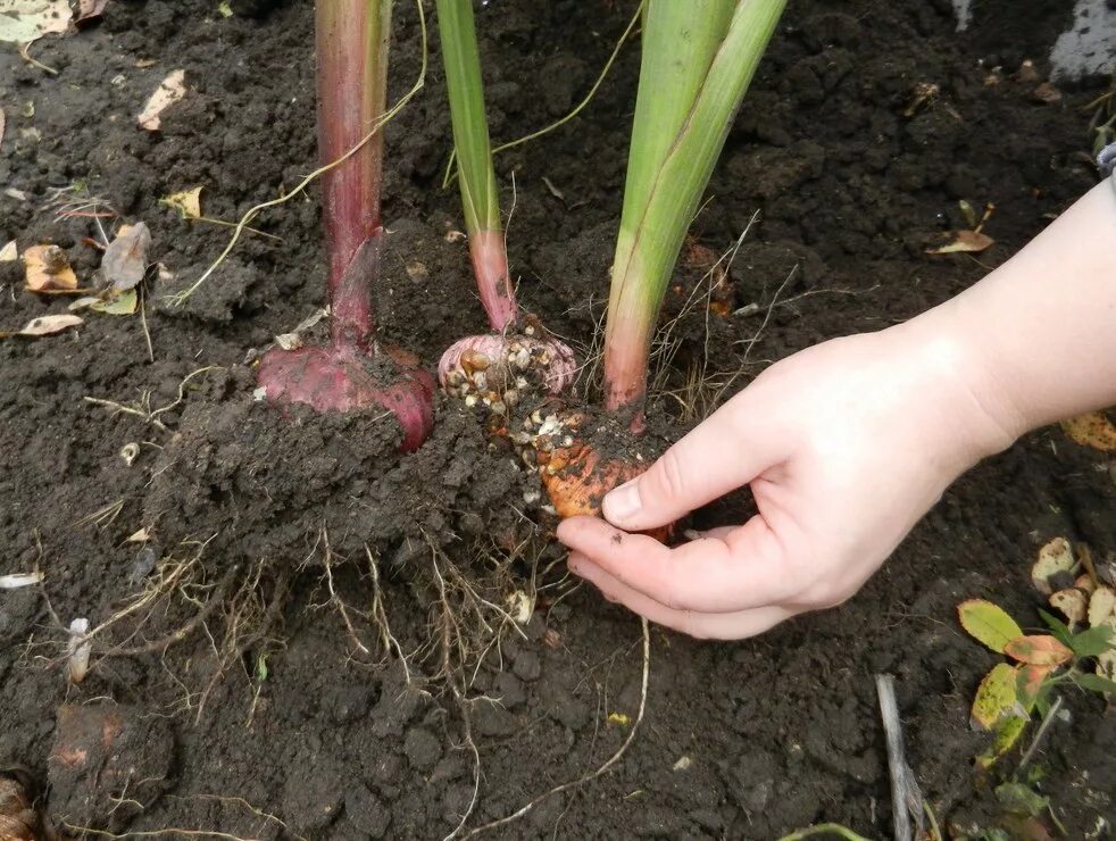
The pink stem base near (351, 384): how long?
Roughly 5.8 centimeters.
what depth is the pink stem base near (351, 384) at
Looks like 32.7 centimeters.
